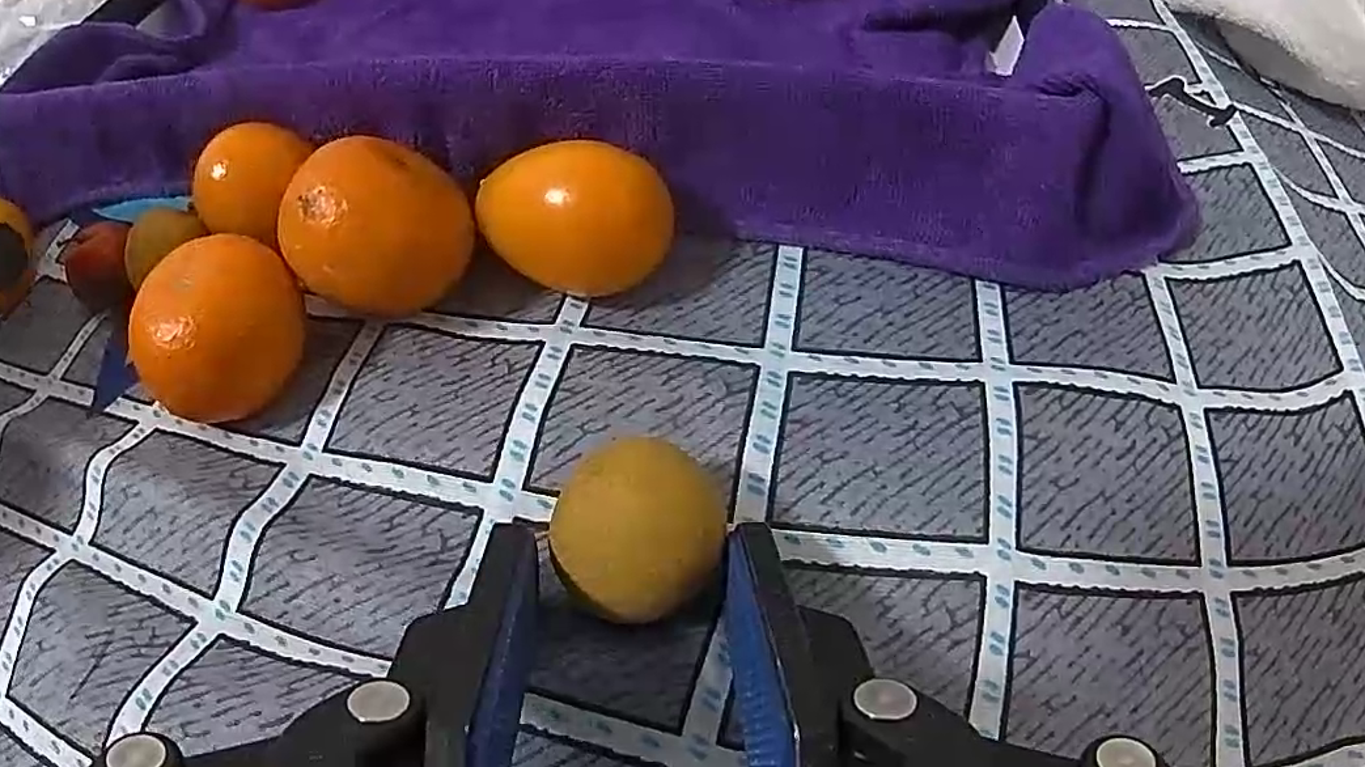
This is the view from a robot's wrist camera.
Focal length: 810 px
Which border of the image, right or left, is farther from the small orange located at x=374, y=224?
right
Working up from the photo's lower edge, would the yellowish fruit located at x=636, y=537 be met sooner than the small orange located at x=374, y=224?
yes
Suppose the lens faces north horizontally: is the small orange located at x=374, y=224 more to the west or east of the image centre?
west
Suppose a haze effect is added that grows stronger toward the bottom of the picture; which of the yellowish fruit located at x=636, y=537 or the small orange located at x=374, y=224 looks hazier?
the yellowish fruit
